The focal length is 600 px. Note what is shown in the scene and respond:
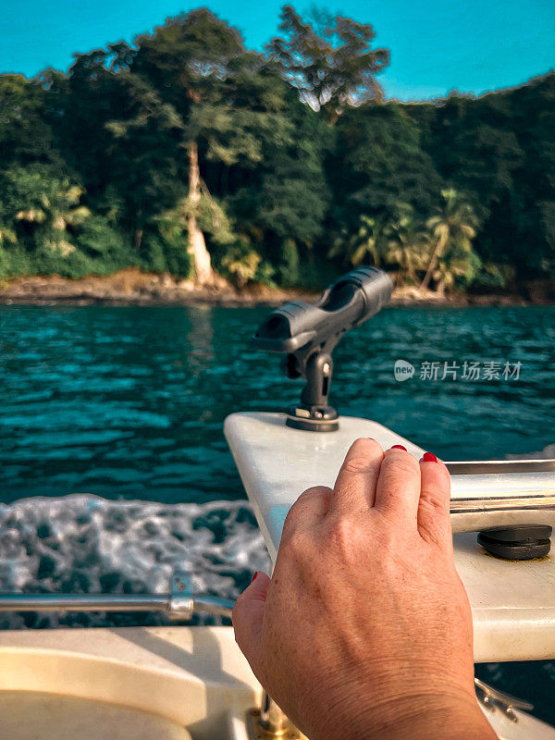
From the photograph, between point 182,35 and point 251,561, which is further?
point 182,35

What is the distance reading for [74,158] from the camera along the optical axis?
2691 cm

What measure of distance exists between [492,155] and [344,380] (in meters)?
28.0

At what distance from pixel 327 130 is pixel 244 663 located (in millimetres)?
31866

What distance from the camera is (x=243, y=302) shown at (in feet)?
83.9

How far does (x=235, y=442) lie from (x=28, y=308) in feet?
66.1

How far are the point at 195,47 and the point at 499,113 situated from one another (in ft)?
52.8

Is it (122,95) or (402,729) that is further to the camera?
(122,95)

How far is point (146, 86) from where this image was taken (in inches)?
1043

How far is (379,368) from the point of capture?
916 cm

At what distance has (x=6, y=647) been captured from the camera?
108 centimetres

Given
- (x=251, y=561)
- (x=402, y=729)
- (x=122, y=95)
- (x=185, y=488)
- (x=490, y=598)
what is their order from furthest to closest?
1. (x=122, y=95)
2. (x=185, y=488)
3. (x=251, y=561)
4. (x=490, y=598)
5. (x=402, y=729)

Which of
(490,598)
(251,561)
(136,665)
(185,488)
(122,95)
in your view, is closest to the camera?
(490,598)

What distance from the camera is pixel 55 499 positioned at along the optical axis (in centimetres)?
327

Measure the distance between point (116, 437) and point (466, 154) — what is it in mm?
31538

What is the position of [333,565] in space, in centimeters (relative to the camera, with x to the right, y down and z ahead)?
(4, 14, 45)

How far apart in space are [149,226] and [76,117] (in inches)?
241

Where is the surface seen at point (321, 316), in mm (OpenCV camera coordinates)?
(131, -159, 1800)

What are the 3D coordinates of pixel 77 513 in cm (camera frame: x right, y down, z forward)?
(-94, 68, 284)

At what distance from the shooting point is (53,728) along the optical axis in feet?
3.40

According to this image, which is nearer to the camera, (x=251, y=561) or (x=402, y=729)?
(x=402, y=729)

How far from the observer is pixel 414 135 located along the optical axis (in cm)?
3109

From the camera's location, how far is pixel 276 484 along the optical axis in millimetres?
1162
